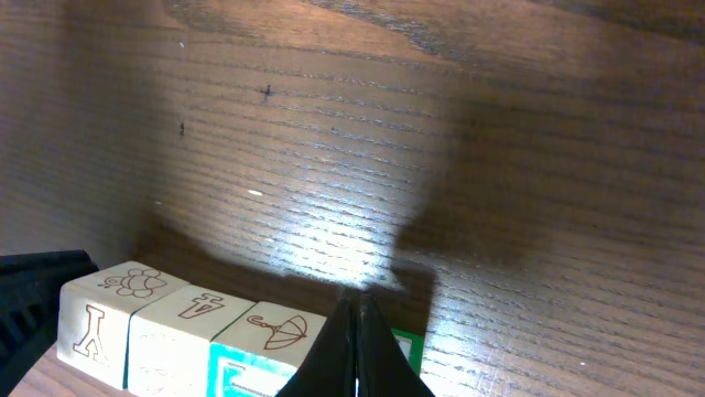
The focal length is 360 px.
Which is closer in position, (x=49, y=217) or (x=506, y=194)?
(x=506, y=194)

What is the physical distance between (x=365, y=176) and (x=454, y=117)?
0.108 feet

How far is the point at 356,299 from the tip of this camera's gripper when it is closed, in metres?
0.028

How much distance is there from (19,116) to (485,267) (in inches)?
7.95

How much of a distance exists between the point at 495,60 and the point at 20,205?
0.683 ft

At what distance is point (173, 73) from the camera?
13.2 centimetres

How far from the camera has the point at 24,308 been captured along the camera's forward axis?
0.119 meters

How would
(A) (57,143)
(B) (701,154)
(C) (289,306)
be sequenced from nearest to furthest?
(B) (701,154), (C) (289,306), (A) (57,143)

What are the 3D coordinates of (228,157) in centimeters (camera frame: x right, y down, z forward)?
(-4.4, -1.4, 13.0)

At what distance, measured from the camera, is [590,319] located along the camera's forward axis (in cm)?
10.3

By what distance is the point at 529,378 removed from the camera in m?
0.110

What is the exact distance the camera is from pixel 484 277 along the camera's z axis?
0.110 metres

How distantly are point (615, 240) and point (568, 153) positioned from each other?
28 mm

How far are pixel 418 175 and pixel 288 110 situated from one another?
49 millimetres

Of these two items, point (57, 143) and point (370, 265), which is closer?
point (370, 265)

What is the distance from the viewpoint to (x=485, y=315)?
112mm

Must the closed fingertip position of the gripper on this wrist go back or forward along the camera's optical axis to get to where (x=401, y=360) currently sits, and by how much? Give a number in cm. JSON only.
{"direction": "back", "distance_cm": 3.2}

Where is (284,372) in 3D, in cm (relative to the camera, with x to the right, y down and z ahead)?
(-1.8, 4.9, 10.0)

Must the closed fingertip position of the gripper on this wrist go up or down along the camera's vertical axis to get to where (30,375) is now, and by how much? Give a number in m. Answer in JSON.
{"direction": "down", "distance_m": 0.054}

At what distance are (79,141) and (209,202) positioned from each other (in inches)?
2.65

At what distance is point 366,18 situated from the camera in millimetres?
110

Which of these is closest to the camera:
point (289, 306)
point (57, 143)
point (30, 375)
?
point (289, 306)

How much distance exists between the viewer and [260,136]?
0.125 m

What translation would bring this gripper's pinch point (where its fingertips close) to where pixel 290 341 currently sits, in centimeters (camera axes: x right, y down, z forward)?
(-1.8, 1.0, 1.5)

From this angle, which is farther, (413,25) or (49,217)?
(49,217)

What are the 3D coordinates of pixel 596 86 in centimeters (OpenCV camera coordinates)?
(6.7, -3.0, 9.6)

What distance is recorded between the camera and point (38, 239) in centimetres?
16.4
